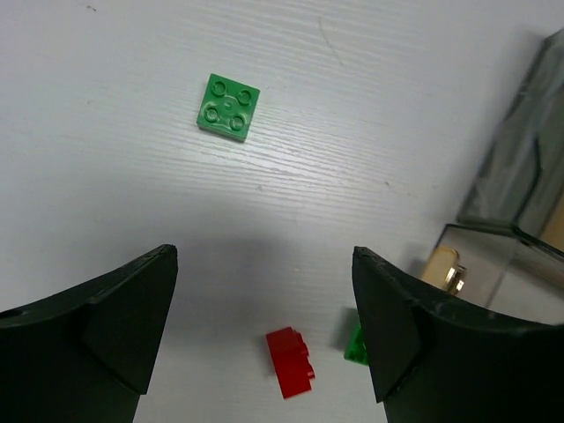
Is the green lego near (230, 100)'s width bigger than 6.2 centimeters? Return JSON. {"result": false}
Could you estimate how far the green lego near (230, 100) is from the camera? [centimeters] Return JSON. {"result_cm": 20.9}
